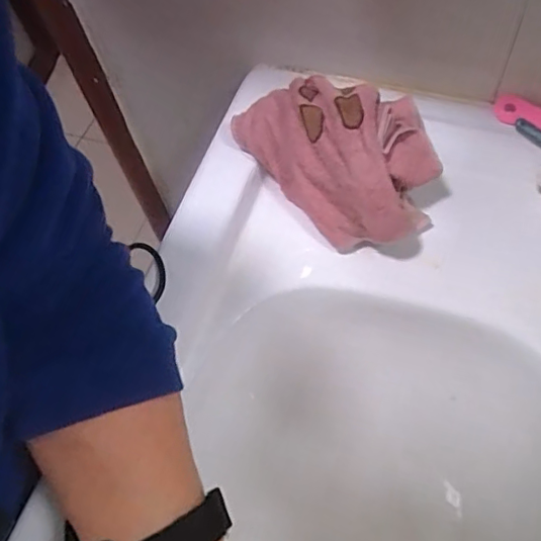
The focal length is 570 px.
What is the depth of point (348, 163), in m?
0.46
